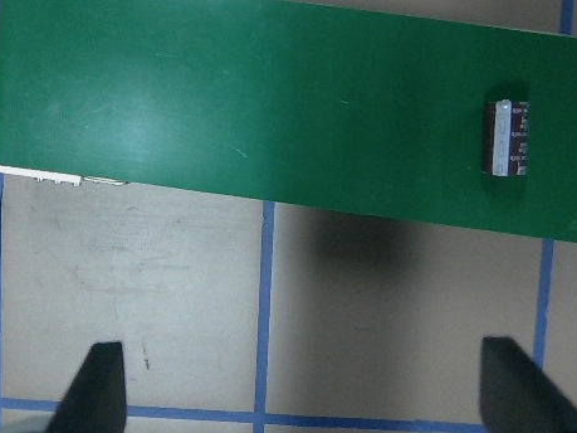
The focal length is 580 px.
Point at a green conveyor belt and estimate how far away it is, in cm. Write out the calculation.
Pixel: (347, 110)
Edge pixels: (314, 205), (340, 8)
Apparent size = √((340 - 314)² + (205 - 8)²) = 199 px
Physical size ≈ 14.7 cm
Depth = focal length × physical size / apparent size = 580 × 14.7 / 199 = 42.8 cm
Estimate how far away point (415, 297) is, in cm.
50.8
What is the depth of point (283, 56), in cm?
42.9
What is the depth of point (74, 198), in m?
0.513
